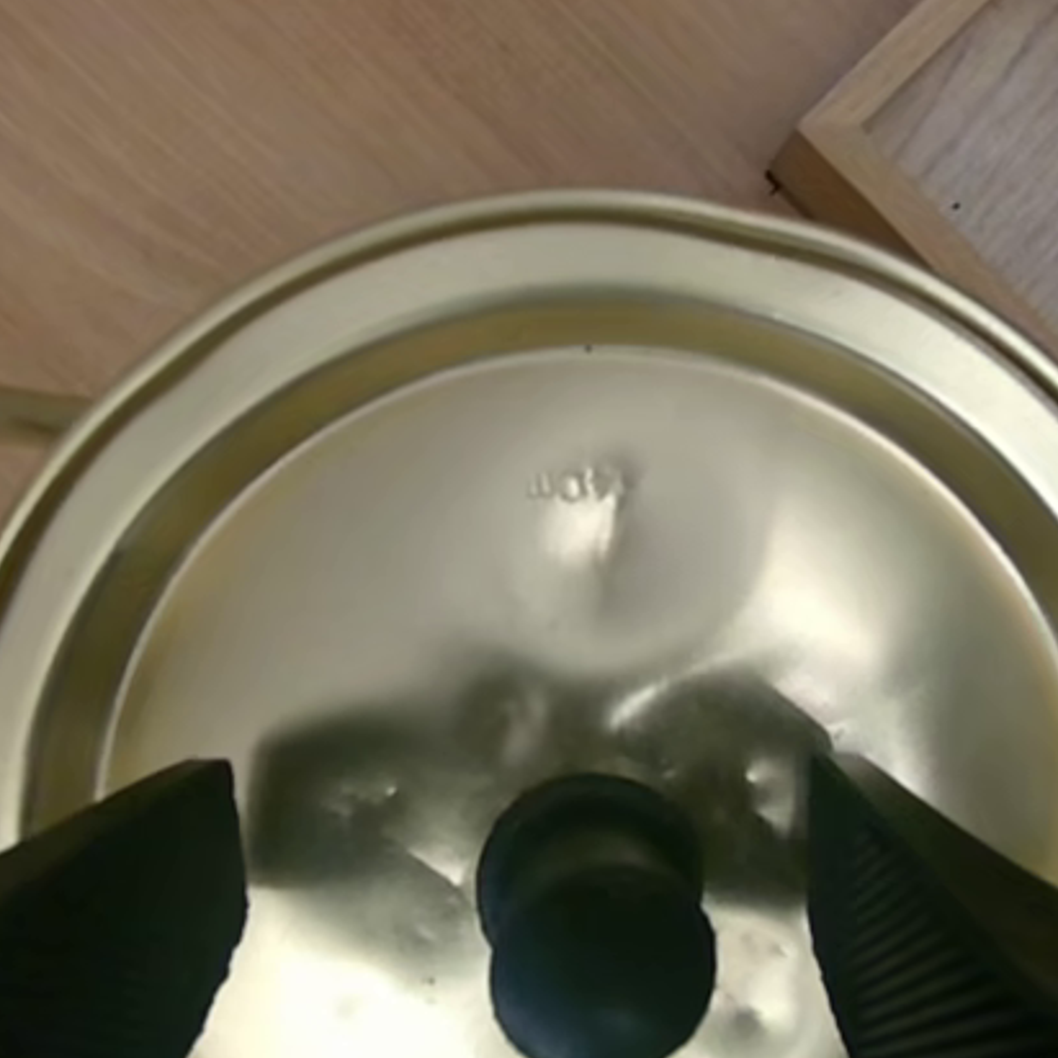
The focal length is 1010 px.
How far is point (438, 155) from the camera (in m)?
0.194
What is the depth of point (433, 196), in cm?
19.4
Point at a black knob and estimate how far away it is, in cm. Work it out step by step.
Pixel: (598, 922)
Edges: (487, 944), (703, 910)
Size in the image = sqrt((703 - 487)**2 + (944 - 910)**2) = 219 px
Real size ~ 2.2 cm
Depth = focal length * real size / size in the image = 1010 * 2.2 / 219 = 10.1 cm
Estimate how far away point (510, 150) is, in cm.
19.5
